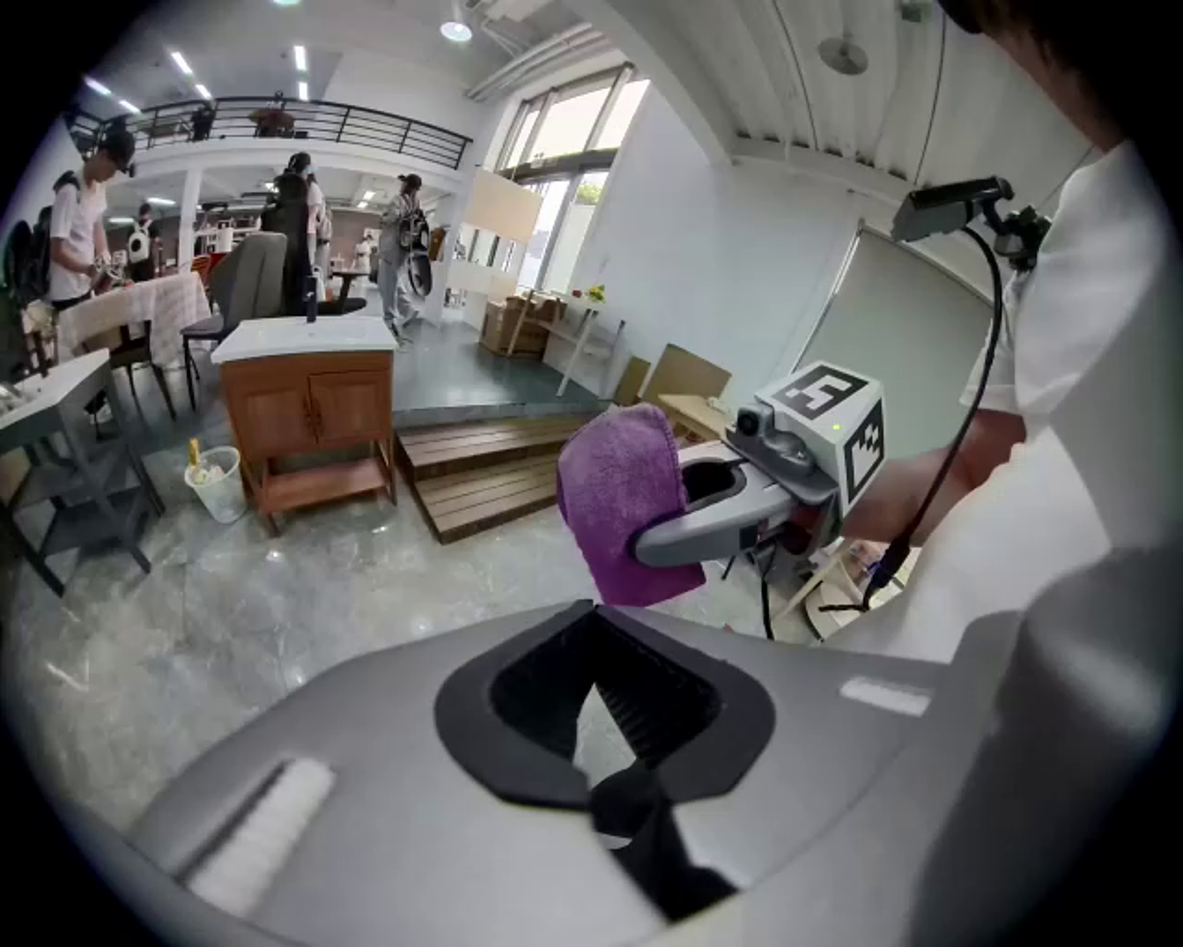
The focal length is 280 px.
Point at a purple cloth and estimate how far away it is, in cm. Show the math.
Location: (618, 468)
Endpoints: (566, 521), (685, 496)
Apparent size = sqrt((685 - 566)^2 + (521 - 496)^2) = 122 px
True size ≈ 6.9 cm
Depth = focal length * true size / apparent size = 280 * 6.9 / 122 = 15.8 cm
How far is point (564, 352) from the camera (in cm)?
297.1
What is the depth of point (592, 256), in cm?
263.6
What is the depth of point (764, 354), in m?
1.868
